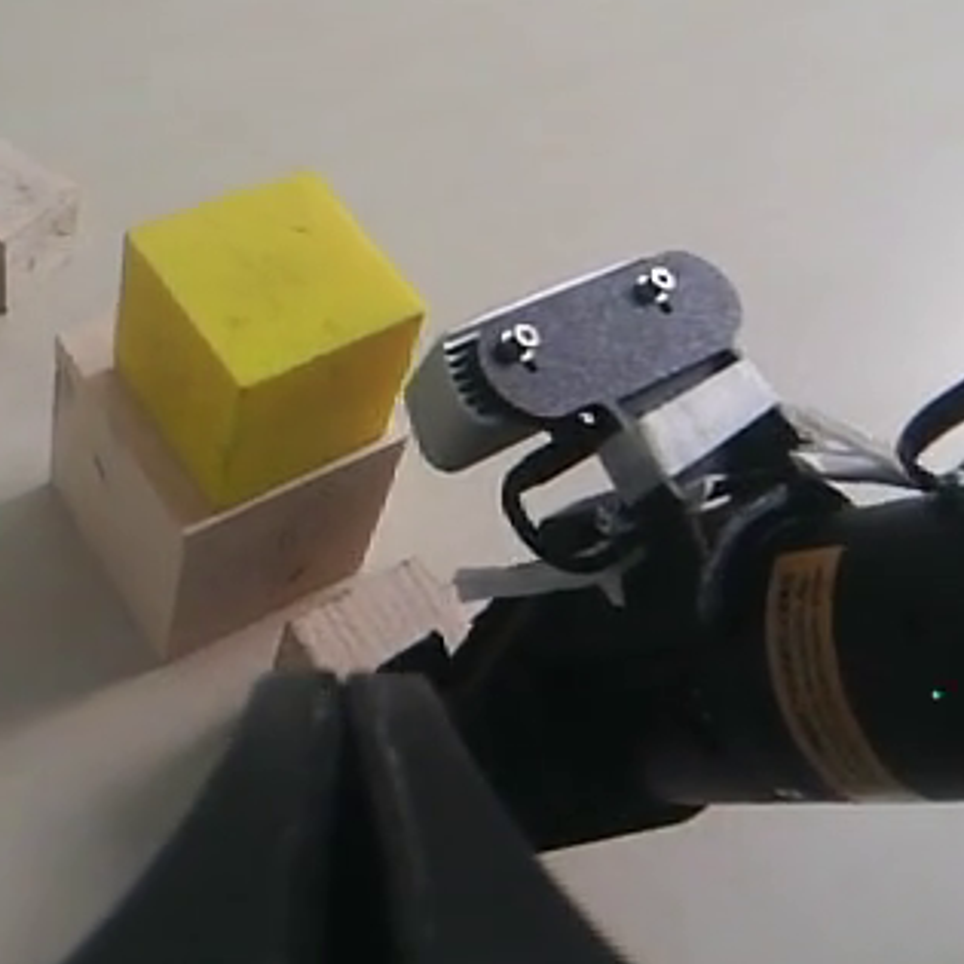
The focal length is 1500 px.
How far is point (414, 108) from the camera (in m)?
0.670
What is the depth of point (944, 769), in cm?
28.0
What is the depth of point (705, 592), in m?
0.315
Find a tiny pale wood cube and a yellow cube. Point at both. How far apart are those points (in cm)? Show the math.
Tiny pale wood cube: at (1, 215), depth: about 53.7 cm
Yellow cube: at (267, 328), depth: about 39.5 cm
Gap across the image: about 11.1 cm
Depth gap = 53.7 - 39.5 = 14.2 cm
Straight-line distance = sqrt(gap across the image^2 + depth gap^2) = sqrt(11.1^2 + 14.2^2) = 18.0 cm
